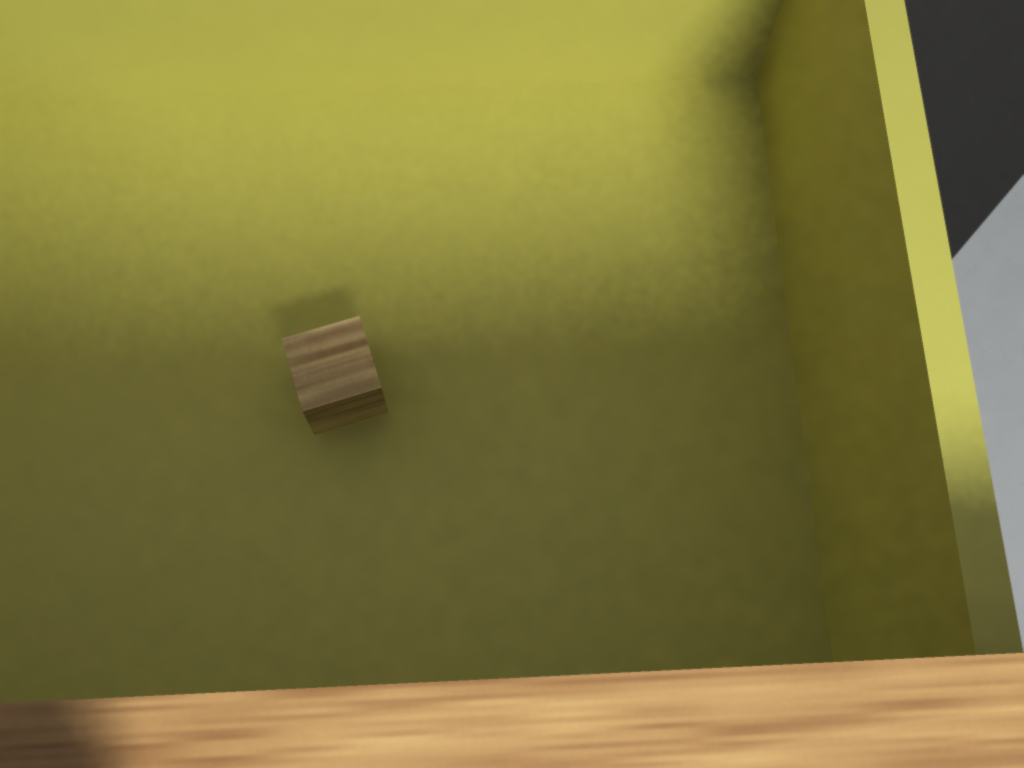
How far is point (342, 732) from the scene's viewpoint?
0.532ft

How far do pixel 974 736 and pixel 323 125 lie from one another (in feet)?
0.769

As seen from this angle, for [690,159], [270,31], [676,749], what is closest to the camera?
[676,749]

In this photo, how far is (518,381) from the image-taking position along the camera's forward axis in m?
0.307

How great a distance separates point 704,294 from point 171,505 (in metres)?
0.145

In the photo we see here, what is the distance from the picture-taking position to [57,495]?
296mm

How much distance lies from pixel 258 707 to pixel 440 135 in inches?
7.91

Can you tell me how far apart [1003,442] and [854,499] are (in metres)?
1.380

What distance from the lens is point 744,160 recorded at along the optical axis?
328 mm

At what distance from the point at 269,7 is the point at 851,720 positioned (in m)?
0.219

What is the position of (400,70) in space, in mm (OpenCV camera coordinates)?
(-30, -84, 325)

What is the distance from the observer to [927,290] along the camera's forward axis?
0.728ft

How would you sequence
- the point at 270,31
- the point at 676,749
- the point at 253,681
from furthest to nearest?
the point at 270,31, the point at 253,681, the point at 676,749

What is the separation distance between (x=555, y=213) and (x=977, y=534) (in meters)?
0.152

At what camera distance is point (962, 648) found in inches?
8.12

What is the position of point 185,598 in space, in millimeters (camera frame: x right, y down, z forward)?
(-78, 51, 288)

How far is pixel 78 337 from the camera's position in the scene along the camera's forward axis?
1.015ft

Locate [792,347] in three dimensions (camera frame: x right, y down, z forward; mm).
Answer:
(72, -9, 310)

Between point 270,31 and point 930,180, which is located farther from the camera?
point 270,31

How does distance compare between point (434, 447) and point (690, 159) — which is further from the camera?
point (690, 159)

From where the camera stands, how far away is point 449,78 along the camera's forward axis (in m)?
0.330

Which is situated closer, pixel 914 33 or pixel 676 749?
pixel 676 749

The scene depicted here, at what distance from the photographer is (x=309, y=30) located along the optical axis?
306mm
